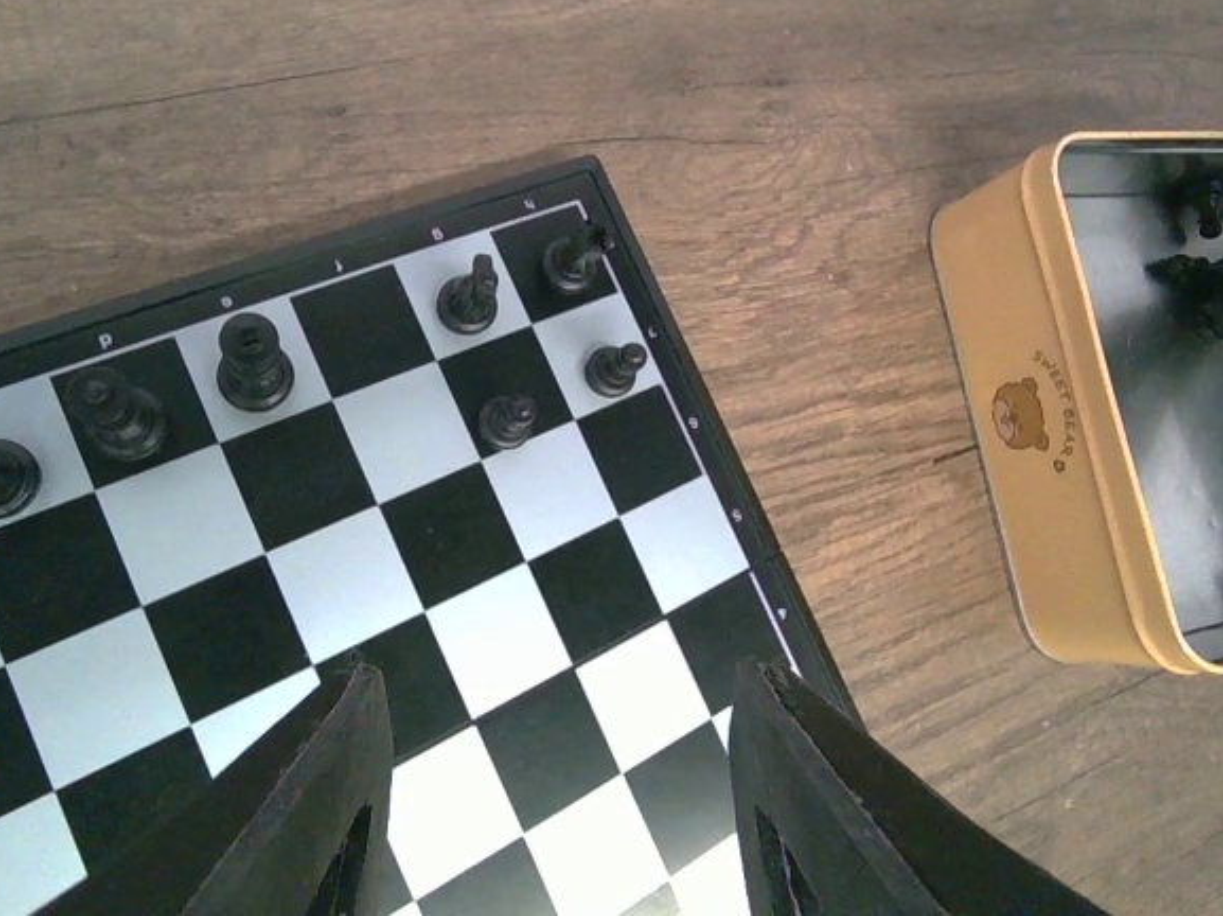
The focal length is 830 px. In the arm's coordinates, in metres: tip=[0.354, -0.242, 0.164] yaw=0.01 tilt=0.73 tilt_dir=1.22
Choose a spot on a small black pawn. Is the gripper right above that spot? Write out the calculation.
Small black pawn: at (613, 365)
Spot straight below the gripper: (410, 662)
Error right in the picture ≈ 0.056 m
Error up in the picture ≈ 0.083 m
Picture right, in the arm's axes = (cos(yaw), sin(yaw)) = (cos(0.01), sin(0.01)) = (1.000, 0.010)
Picture up, in the arm's axes = (-sin(yaw), cos(yaw)) = (-0.010, 1.000)
Move = error right · picture right + error up · picture up = 0.056 · (1.000, 0.010) + 0.083 · (-0.010, 1.000) = (0.055, 0.084) m
Target = tip + move = (0.354, -0.242) + (0.055, 0.084) = (0.409, -0.158) m
Distance to move = √(0.055² + 0.084²) = 0.100 m
Lined up (within 0.02 m)? 0.100 ≥ 0.02, so no
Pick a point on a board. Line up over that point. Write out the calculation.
Board: at (556, 599)
Spot straight below the gripper: (410, 662)
Error right in the picture ≈ 0.040 m
Error up in the picture ≈ 0.017 m
Picture right, in the arm's axes = (cos(yaw), sin(yaw)) = (cos(0.01), sin(0.01)) = (1.000, 0.010)
Picture up, in the arm's axes = (-sin(yaw), cos(yaw)) = (-0.010, 1.000)
Move = error right · picture right + error up · picture up = 0.040 · (1.000, 0.010) + 0.017 · (-0.010, 1.000) = (0.040, 0.017) m
Target = tip + move = (0.354, -0.242) + (0.040, 0.017) = (0.394, -0.225) m
Distance to move = √(0.040² + 0.017²) = 0.043 m
Lined up already (within 0.02 m)? 0.043 ≥ 0.02, so no
